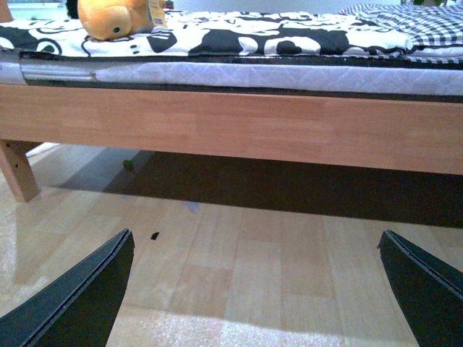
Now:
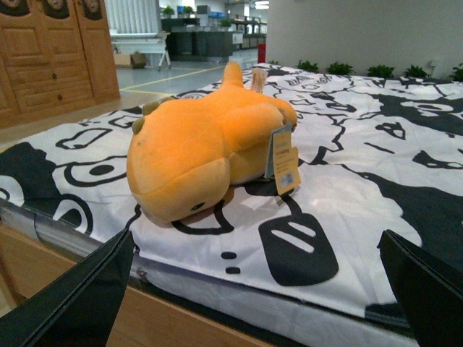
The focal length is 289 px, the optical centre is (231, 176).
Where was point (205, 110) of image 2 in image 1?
out of view
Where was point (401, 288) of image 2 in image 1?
on the gripper
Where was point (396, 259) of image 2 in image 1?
on the gripper
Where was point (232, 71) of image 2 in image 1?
out of view
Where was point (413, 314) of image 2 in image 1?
on the gripper
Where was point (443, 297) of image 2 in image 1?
on the gripper
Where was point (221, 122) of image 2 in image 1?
out of view
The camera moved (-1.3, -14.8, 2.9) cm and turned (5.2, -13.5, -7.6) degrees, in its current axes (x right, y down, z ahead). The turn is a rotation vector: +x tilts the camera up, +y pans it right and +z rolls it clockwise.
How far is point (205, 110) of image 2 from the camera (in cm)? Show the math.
Same point in image 1: out of view, so can't triangulate
Estimated depth ≈ 32.4 cm
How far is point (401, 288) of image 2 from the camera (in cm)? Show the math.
Same point in image 1: it moves with the camera, so can't triangulate
Estimated depth ≈ 8.9 cm
